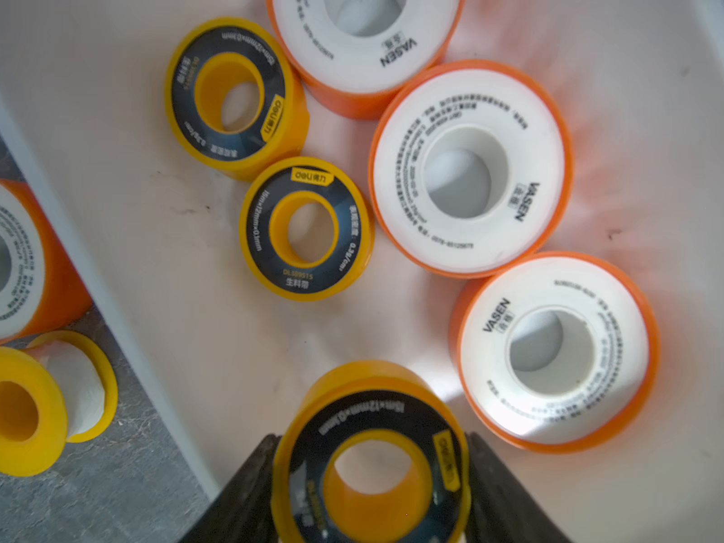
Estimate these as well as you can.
(1) Please report the distance between the lens and the spot at pixel <28, 399>. Give it in centimeters. Digits only.
Solution: 15.0
(2) Distance of the spot at pixel <184, 477> from the lens (centimeters)? Digits only.
Solution: 16.1
(3) Assess if the spot at pixel <233, 210> is at a larger distance from the camera than the spot at pixel <707, 410>. Return a boolean.
Solution: True
(4) Note to self: check how much farther the spot at pixel <169, 52> is from the camera than the spot at pixel <535, 118>. Give it in centimeters. Digits only.
Solution: 2.7
(5) Could you estimate how far the spot at pixel <63, 313> is from the camera (centimeters)? Digits only.
Solution: 14.5
(6) The spot at pixel <233, 210> from the spot at pixel <169, 52>, distance (centimeters)? Digits only.
Solution: 6.6
(7) need distance the spot at pixel <184, 477> to the spot at pixel <63, 313>
Give it in centimeters. Digits only.
Solution: 9.6
